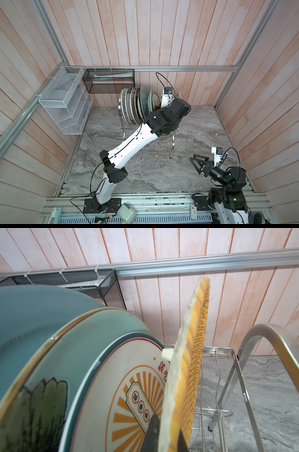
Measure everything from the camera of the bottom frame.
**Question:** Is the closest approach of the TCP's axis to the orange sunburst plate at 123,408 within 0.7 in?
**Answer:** No

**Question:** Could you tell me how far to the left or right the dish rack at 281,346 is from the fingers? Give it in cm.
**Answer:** Right 9.5 cm

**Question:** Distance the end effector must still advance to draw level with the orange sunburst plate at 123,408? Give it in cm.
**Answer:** 1.8 cm

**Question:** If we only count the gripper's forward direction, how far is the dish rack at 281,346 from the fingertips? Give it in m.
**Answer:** 0.035 m

